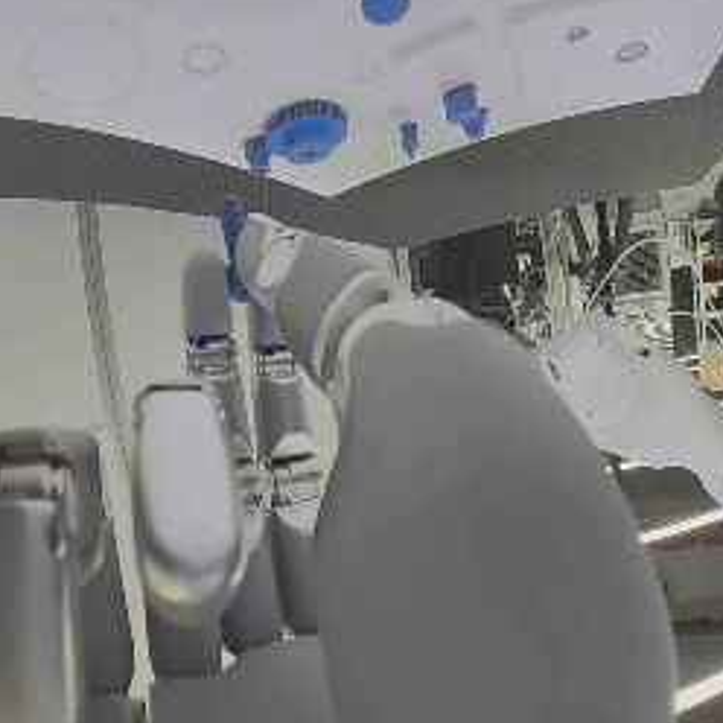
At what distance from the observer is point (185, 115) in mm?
219

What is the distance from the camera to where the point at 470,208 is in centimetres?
58.1

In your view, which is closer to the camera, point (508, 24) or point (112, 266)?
point (508, 24)

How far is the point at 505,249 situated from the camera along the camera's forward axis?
2.26 meters

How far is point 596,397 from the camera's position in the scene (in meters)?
0.35

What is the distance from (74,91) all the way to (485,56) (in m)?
0.23

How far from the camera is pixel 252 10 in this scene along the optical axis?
0.492ft

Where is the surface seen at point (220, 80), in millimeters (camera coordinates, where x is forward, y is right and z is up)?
(195, -78, 129)

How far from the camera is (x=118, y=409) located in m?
0.85

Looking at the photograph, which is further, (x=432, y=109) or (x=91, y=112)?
(x=432, y=109)

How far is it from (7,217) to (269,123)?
931 millimetres

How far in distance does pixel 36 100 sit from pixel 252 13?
0.13 m

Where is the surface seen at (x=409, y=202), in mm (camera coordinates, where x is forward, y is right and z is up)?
(512, 64, 170)

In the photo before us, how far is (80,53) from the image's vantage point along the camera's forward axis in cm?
14.0

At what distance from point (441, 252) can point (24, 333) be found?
204.8 centimetres

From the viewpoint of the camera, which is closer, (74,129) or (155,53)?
(155,53)

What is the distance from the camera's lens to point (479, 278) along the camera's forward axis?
2.19 m
